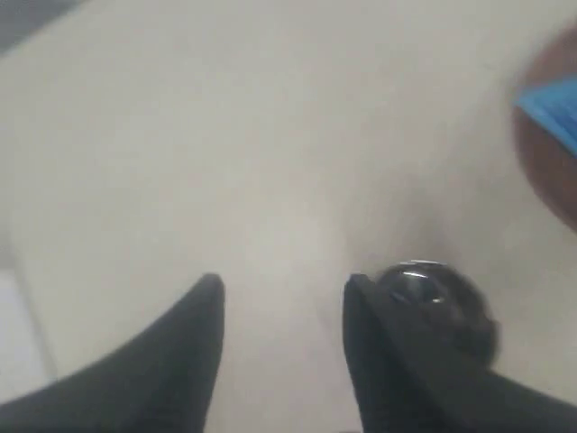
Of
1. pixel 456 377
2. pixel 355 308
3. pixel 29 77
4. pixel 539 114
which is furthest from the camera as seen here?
pixel 29 77

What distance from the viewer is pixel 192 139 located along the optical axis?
0.376 m

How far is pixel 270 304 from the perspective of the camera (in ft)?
1.128

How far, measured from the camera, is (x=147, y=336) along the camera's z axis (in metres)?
0.082

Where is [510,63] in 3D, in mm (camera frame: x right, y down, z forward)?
(165, -98, 329)

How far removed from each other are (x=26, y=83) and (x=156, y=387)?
44.1 centimetres

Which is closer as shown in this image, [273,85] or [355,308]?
[355,308]

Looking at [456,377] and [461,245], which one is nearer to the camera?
[456,377]

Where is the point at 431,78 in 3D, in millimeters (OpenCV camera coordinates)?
(111, -90, 342)

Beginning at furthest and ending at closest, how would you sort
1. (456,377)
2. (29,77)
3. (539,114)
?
(29,77), (539,114), (456,377)

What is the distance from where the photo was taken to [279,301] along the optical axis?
343 millimetres

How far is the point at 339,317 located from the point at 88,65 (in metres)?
0.312

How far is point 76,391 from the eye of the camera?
6.2 cm

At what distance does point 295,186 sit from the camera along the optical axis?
1.157 ft

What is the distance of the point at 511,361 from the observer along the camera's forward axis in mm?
304

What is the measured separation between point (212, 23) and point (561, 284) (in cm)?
33.6

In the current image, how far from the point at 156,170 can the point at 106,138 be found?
0.057 metres

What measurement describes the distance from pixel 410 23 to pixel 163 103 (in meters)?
0.214

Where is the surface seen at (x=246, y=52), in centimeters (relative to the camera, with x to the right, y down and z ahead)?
(-3.4, -12.2, 37.7)

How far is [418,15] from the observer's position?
0.350 meters

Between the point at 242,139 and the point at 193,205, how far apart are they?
68 mm

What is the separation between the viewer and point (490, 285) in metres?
0.312

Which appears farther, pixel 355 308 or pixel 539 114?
pixel 539 114
